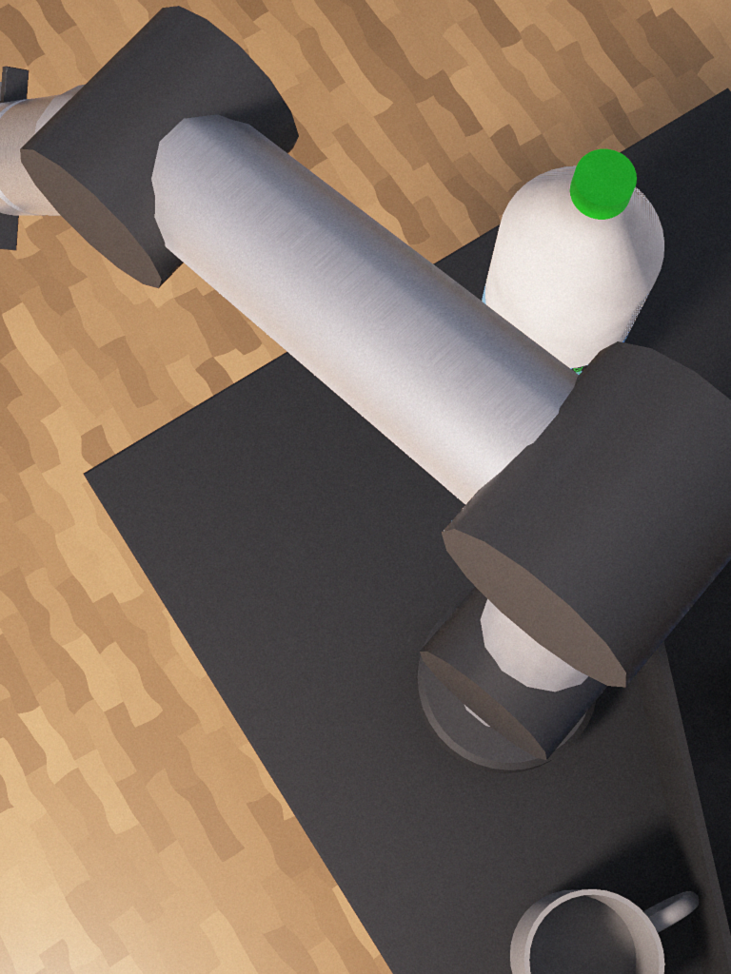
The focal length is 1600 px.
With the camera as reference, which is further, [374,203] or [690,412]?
[374,203]

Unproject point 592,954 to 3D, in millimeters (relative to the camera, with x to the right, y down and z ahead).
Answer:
(138, 285, 972)

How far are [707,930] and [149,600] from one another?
847 mm

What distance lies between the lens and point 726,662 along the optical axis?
1020mm

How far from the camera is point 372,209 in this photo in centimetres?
177.4

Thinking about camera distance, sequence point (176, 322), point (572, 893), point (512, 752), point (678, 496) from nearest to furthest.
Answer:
point (678, 496)
point (572, 893)
point (512, 752)
point (176, 322)

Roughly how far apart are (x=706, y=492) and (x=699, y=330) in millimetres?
554

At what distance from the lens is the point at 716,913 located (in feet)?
2.996

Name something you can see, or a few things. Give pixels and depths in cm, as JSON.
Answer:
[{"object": "mug", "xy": [594, 933], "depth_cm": 97.6}]

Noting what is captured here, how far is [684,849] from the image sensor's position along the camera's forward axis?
3.170 ft

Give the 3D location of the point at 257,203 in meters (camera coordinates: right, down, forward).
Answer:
(-0.044, -0.116, 0.650)

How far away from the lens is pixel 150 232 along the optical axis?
686mm

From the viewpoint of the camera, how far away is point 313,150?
5.874 feet

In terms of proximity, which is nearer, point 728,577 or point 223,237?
point 223,237

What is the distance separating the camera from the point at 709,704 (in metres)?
1.013

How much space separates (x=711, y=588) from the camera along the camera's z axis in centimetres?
103.1

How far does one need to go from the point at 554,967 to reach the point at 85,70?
3.990 feet

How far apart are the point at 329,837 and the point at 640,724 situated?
0.684 feet
